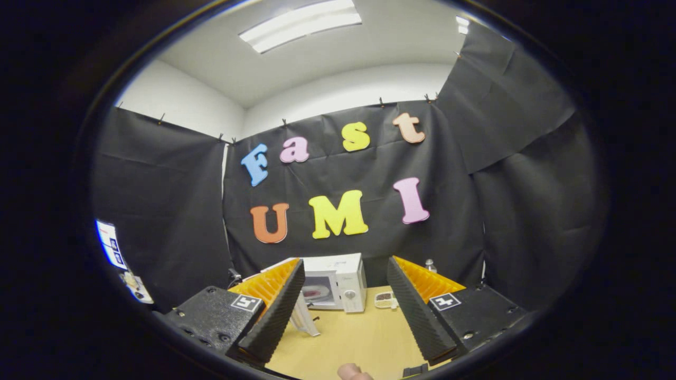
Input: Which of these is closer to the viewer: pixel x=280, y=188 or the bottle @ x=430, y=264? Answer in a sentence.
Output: The bottle @ x=430, y=264 is the nearer one.
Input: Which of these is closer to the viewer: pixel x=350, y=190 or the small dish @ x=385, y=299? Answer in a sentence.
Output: The small dish @ x=385, y=299 is the nearer one.
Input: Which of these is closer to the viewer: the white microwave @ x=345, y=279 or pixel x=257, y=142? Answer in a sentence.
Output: The white microwave @ x=345, y=279 is the nearer one.
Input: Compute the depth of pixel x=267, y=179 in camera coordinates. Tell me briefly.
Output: Around 113.5 cm.
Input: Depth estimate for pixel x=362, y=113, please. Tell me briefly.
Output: Depth: 107.6 cm.
